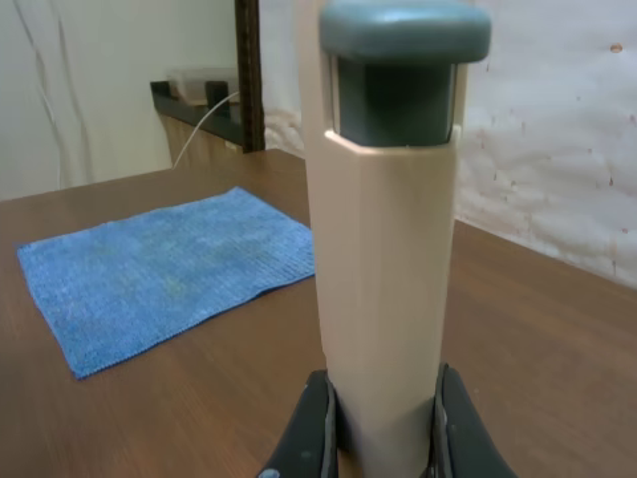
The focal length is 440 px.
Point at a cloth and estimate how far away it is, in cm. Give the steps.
Location: (134, 278)
Endpoints: (42, 315), (284, 215)
Span in the image = sqrt((284 - 42)^2 + (315 - 215)^2) = 262 px
Real span: about 30.5 cm
Distance = focal length * real span / span in the image = 440 * 30.5 / 262 = 51.2 cm
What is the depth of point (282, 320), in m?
0.431
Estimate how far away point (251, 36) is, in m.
0.933
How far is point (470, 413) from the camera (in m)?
0.079
